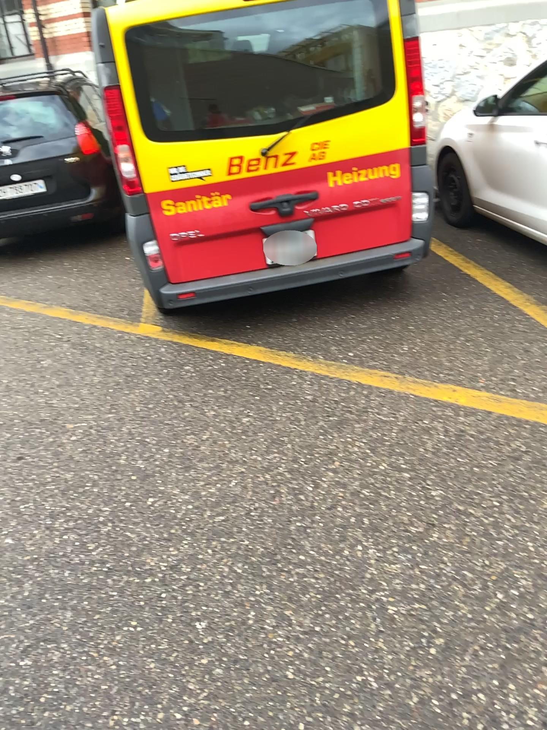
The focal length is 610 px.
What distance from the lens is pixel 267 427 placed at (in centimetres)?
278

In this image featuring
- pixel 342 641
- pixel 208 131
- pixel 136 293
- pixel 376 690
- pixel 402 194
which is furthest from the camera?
pixel 136 293

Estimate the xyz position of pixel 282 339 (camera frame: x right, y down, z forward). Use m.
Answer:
(0.06, -0.11, 3.62)

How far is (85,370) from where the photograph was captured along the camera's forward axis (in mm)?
3562

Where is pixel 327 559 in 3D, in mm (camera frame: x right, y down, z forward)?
(185, 674, 2021)

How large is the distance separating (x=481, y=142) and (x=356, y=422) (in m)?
2.58

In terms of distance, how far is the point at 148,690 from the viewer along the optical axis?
1.69 meters

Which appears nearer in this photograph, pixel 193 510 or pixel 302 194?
pixel 193 510

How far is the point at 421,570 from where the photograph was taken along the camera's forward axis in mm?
1922

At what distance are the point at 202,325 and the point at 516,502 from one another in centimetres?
236

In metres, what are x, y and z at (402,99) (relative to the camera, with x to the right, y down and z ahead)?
(0.72, -1.42, 3.35)

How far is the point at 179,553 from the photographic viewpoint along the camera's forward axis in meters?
2.14

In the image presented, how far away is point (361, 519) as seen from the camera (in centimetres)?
217

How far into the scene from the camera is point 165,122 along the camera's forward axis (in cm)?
328

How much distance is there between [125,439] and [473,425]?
5.15 ft

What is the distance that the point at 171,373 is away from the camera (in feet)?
11.1

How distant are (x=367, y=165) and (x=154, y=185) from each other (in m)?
1.23

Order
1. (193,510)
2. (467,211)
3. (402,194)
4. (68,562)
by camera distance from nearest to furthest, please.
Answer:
(68,562)
(193,510)
(402,194)
(467,211)

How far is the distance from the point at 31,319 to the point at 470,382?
314 centimetres

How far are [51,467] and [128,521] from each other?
0.61 metres

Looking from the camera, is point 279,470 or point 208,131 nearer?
point 279,470

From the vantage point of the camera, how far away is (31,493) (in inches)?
101

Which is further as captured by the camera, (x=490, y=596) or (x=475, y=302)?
(x=475, y=302)
